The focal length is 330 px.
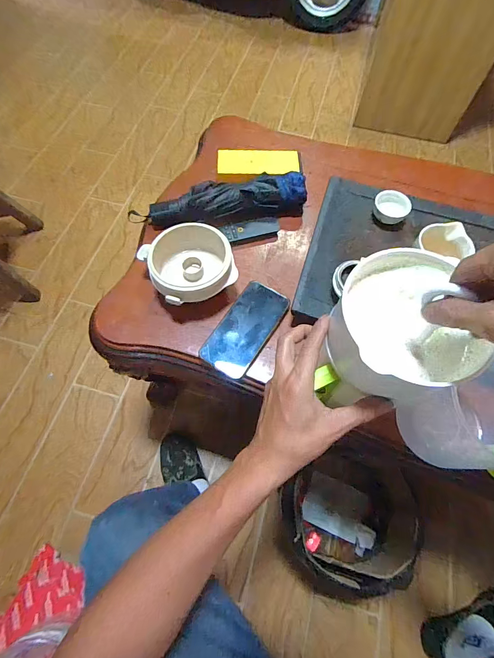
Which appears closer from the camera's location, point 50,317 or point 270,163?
point 270,163

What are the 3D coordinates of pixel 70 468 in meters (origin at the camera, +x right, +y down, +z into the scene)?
(-0.460, 0.363, 0.867)

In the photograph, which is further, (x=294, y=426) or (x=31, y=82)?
(x=31, y=82)

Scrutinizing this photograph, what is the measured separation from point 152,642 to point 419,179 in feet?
2.739

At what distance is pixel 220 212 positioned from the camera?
56.0cm

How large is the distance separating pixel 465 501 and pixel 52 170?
5.643ft

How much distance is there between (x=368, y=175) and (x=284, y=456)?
619mm

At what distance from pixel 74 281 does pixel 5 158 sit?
2.037ft

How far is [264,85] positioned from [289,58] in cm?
23.7

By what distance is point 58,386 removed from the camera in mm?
954

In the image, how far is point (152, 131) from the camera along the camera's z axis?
141.7cm

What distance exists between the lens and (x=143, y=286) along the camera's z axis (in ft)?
1.766

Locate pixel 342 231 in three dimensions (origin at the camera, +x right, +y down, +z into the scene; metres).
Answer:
(0.160, -0.163, 0.557)

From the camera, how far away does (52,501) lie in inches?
33.05

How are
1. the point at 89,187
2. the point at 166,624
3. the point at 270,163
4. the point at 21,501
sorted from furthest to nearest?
the point at 89,187 > the point at 21,501 > the point at 270,163 > the point at 166,624

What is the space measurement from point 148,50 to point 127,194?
0.997 meters

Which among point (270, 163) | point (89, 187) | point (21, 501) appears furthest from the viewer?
point (89, 187)

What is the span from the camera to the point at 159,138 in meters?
1.396

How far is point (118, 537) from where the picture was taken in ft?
1.169

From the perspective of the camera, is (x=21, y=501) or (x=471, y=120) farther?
(x=471, y=120)

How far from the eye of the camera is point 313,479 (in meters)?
0.769

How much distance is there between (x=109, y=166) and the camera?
4.198 feet

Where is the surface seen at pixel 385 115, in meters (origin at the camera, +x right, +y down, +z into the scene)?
(0.556, -0.857, 1.335)
